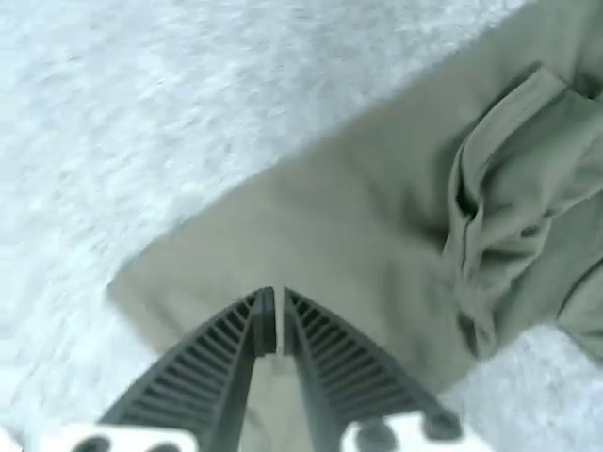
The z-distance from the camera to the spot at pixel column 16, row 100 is 25.0 centimetres.
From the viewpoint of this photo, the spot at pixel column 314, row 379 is 9.2 centimetres away.
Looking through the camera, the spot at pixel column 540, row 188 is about 21.0 centimetres away.
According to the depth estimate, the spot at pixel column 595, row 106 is 21.2 centimetres from the camera.
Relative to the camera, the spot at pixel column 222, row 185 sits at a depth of 24.3 centimetres.
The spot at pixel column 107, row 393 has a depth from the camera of 25.8 centimetres.
